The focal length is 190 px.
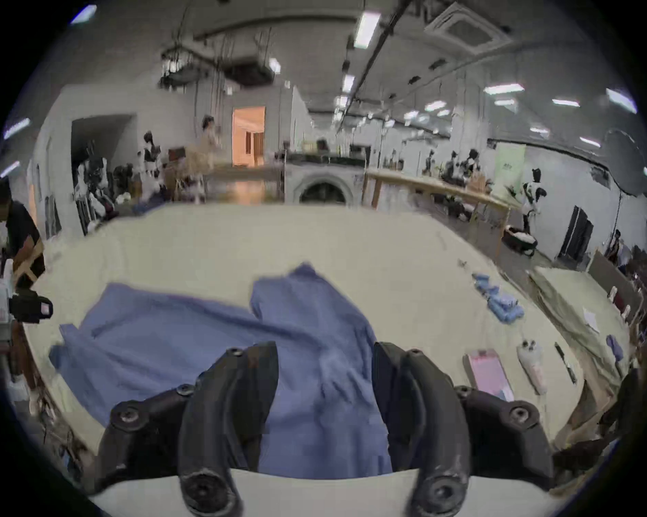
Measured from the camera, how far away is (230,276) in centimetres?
41.4

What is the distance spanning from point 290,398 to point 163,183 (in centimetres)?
426.9

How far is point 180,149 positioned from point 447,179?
5.97 m

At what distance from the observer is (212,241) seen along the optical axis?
22.00 inches

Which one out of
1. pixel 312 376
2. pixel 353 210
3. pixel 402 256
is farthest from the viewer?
pixel 353 210

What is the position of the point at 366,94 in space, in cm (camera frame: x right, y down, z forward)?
(165.3, -642.0, 570.9)

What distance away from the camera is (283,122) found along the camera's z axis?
5024 millimetres

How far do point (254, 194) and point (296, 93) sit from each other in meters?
5.61

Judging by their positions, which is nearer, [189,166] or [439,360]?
[439,360]

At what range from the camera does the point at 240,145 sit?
5529mm

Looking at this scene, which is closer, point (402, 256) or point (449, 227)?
point (402, 256)

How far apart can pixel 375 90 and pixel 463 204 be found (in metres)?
5.96

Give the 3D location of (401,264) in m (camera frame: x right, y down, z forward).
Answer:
(0.215, 0.016, 0.510)

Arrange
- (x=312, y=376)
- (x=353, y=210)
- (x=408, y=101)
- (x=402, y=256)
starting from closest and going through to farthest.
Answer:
(x=312, y=376), (x=402, y=256), (x=353, y=210), (x=408, y=101)

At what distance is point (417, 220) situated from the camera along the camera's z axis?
0.89 m

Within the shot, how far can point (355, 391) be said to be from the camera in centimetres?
21.3

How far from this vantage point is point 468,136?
4.14 meters

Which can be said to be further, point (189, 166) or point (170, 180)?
point (170, 180)

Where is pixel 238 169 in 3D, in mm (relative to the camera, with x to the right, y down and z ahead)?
(-688, -723, 1381)

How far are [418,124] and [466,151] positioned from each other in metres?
2.79

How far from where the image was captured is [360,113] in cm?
617.6

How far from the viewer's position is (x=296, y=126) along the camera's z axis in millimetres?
5754

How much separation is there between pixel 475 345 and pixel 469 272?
0.30 metres
